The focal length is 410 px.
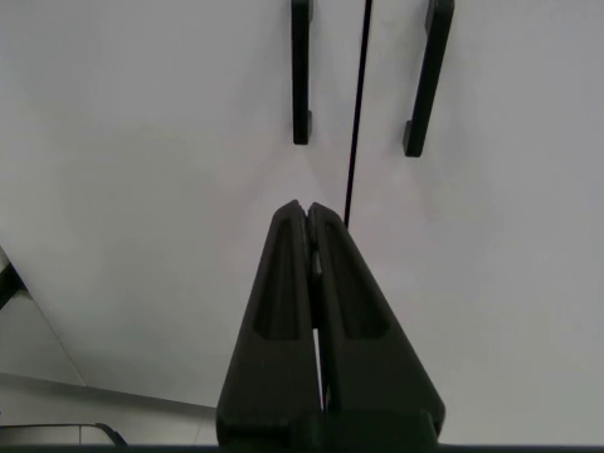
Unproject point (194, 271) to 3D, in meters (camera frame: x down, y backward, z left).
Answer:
(0.049, -0.436, 0.117)

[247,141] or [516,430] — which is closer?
[247,141]

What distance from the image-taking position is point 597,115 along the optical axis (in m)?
0.289

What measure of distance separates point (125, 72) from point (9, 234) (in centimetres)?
27.0

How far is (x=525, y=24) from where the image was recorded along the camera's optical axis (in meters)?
0.259

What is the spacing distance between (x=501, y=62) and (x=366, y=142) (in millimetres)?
102

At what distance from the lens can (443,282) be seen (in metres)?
0.402

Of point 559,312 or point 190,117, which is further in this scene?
point 559,312

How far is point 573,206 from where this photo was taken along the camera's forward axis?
336mm

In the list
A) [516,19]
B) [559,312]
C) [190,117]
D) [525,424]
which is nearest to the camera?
[516,19]

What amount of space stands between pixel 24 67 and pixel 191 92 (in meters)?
0.137

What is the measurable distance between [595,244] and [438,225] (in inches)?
5.08

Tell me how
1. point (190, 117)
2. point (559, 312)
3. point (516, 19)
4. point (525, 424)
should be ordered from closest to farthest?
point (516, 19)
point (190, 117)
point (559, 312)
point (525, 424)

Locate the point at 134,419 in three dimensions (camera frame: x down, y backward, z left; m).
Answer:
(0.317, -0.651, 0.276)

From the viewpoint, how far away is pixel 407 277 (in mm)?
403

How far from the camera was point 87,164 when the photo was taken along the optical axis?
36.2cm

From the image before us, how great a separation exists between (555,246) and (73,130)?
0.425 m

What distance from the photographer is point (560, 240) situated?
1.173ft

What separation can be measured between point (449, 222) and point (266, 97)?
186 millimetres

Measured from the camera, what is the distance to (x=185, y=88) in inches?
12.05

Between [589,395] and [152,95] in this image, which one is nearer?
[152,95]

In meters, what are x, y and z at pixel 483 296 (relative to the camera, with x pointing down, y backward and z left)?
(0.068, -0.407, -0.175)

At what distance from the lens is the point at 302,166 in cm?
33.9
